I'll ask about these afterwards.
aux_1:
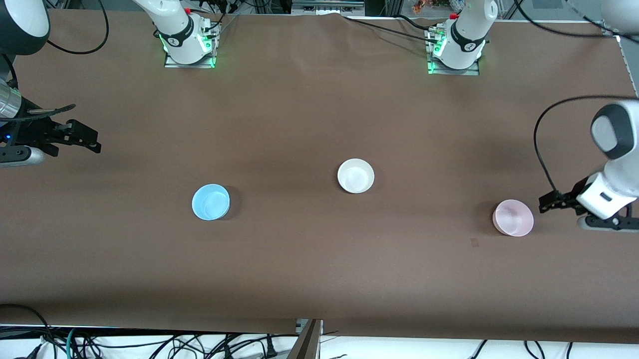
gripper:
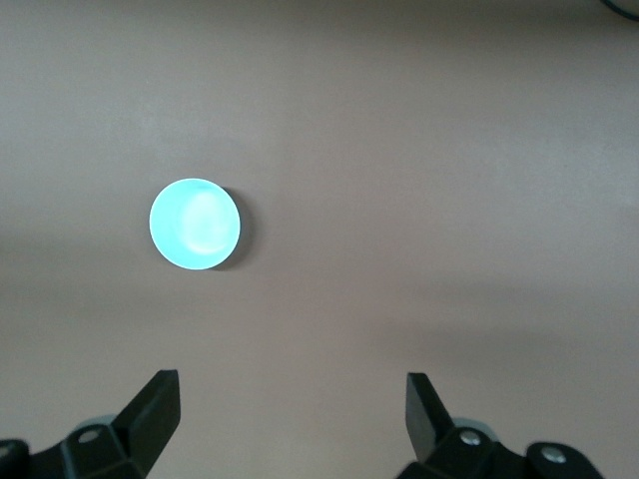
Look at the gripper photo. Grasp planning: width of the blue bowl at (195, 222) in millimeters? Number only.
118
